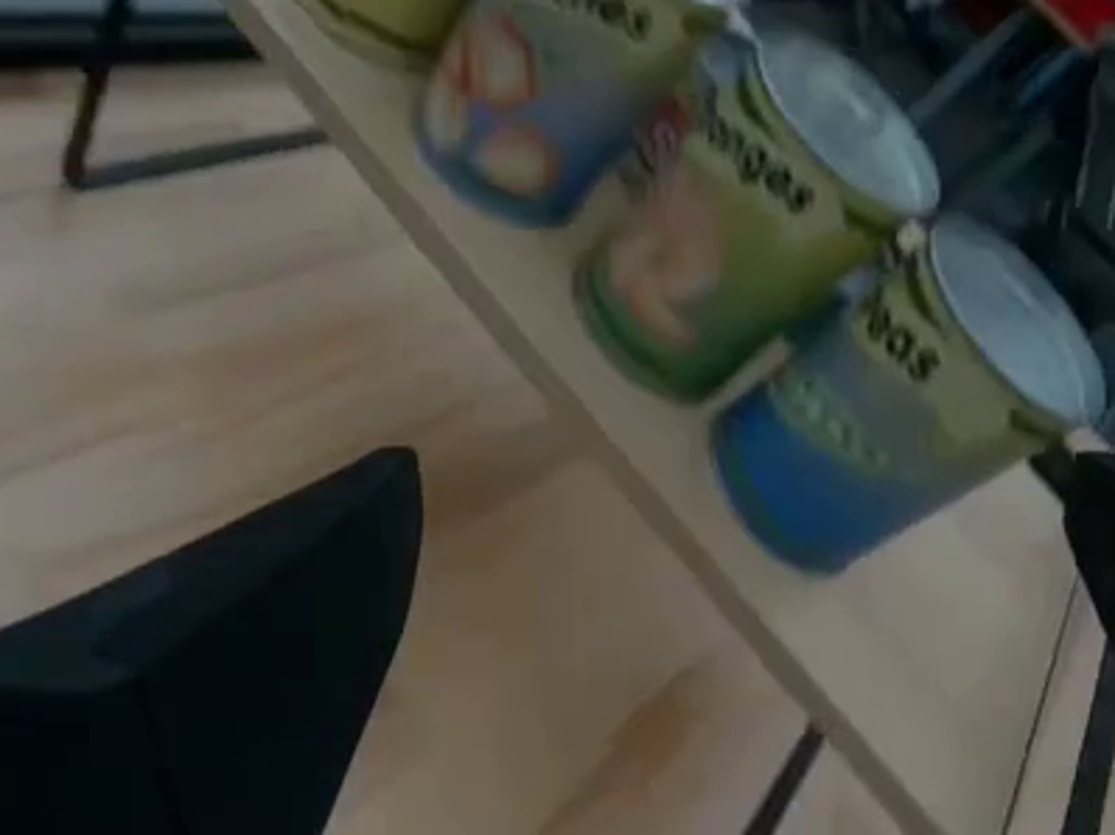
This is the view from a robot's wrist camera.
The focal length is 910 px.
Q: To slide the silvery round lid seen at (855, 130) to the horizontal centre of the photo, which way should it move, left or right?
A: left
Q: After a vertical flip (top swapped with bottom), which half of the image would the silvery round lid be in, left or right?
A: right
